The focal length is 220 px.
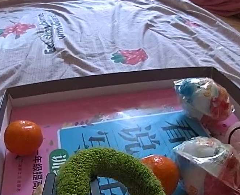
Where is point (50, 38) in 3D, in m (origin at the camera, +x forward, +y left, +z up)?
(0.441, 0.139, 0.125)

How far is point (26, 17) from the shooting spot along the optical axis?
558mm

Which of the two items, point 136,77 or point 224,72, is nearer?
point 136,77

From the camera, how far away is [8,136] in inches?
7.52

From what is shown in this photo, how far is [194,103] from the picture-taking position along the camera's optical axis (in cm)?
24.1

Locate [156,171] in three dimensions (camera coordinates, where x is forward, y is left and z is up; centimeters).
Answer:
(15.7, -2.8, -5.2)

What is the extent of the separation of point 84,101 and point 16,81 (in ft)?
0.387

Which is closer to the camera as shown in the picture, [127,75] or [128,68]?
[127,75]

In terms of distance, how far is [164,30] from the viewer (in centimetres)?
51.2

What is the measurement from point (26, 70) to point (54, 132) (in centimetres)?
15.4

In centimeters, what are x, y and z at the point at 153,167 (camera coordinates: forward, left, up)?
(15.8, -2.6, -5.0)

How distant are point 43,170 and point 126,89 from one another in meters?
0.155

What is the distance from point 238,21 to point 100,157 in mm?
803

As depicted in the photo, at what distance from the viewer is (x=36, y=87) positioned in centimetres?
26.7

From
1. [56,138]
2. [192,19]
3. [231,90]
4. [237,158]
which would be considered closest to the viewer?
[237,158]

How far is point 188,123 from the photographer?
0.850 ft

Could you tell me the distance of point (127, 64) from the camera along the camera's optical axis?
0.377 meters

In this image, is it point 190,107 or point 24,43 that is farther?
point 24,43

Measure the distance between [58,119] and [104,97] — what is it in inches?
2.69

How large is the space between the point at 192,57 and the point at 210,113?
199mm

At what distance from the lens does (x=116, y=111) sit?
270 millimetres

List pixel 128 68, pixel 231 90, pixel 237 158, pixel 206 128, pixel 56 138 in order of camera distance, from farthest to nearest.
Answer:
pixel 128 68
pixel 231 90
pixel 206 128
pixel 56 138
pixel 237 158

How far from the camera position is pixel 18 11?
2.005 ft
